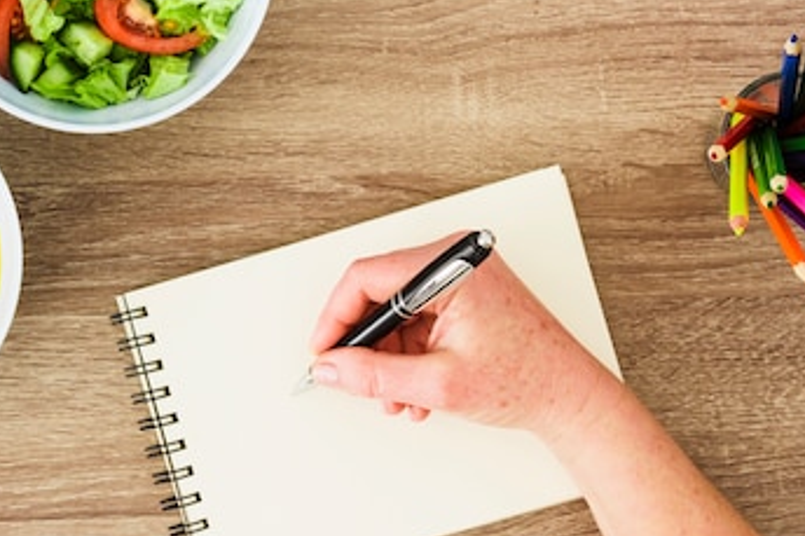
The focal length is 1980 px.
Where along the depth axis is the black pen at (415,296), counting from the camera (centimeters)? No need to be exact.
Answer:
82 centimeters.
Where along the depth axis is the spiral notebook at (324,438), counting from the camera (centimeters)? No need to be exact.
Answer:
92 centimeters.
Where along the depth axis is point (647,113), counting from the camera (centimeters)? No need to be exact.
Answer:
94 centimeters.
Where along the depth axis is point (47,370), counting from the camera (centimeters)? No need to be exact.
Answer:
90 centimeters.
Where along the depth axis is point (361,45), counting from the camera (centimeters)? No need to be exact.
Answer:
93 centimeters.
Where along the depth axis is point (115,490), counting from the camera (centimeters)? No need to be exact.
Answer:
91 centimeters.
